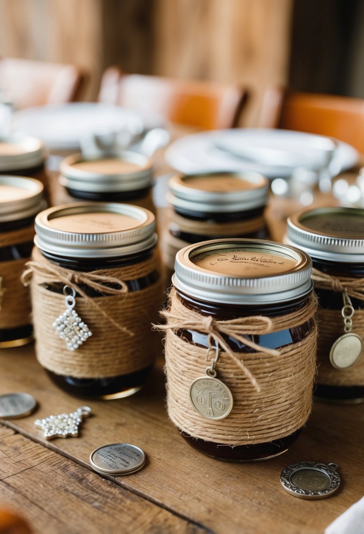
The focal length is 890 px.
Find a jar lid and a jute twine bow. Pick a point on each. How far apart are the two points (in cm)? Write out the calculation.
Jar lid: pixel (242, 272), depth ≈ 48.6 cm
Jute twine bow: pixel (222, 329), depth ≈ 46.5 cm
Difference across the image ≈ 3.2 cm
Depth difference = 48.6 − 46.5 = 2.1 cm
Total distance = √(difference across the image² + depth difference²) = √(3.2² + 2.1²) = 3.8 cm
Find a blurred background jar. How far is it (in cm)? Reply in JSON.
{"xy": [98, 297], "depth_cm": 53.3}
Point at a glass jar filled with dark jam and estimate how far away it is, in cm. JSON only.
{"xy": [240, 298], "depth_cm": 46.4}
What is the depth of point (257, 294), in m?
0.463
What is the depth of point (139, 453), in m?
0.511
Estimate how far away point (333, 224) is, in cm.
57.5
